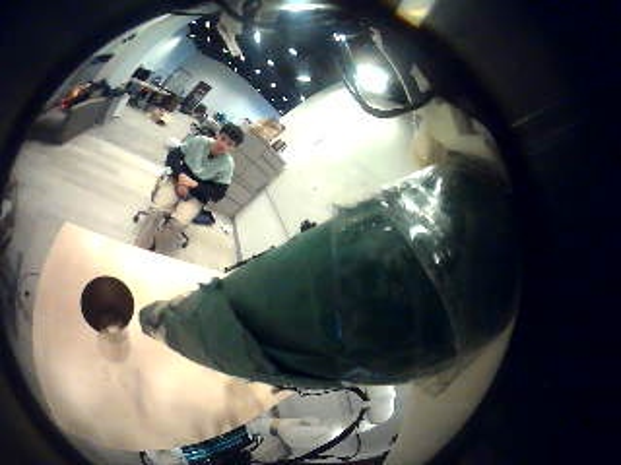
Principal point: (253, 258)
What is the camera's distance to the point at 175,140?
250.2 centimetres

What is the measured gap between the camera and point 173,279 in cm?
56.9

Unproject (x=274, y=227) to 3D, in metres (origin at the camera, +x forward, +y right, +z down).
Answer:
(1.905, 0.250, -0.408)

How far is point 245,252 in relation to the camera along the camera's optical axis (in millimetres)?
2146

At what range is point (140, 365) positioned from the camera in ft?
0.996

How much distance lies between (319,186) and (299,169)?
0.552 metres

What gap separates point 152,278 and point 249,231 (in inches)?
72.11

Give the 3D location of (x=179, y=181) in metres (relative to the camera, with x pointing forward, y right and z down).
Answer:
(1.014, -0.624, -0.631)

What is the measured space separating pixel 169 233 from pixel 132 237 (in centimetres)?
50.0

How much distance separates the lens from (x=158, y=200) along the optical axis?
97.0 centimetres

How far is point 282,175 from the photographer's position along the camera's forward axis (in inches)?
82.52

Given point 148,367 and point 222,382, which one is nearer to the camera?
point 148,367

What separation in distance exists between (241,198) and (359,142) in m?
1.993

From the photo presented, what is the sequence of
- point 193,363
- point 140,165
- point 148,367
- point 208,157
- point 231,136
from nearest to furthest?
point 148,367 < point 193,363 < point 231,136 < point 208,157 < point 140,165

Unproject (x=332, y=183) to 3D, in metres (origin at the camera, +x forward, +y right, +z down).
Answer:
(1.445, 0.891, -0.872)

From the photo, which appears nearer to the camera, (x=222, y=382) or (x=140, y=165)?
(x=222, y=382)

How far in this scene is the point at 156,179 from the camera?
1.754 meters

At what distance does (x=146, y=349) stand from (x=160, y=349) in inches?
1.89

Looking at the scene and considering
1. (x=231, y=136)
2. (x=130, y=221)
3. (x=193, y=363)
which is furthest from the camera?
(x=130, y=221)

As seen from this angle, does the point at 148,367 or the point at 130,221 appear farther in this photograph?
the point at 130,221

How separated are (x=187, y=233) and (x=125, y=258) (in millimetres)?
1388

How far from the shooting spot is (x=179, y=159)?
0.989 metres

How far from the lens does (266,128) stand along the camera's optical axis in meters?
1.594
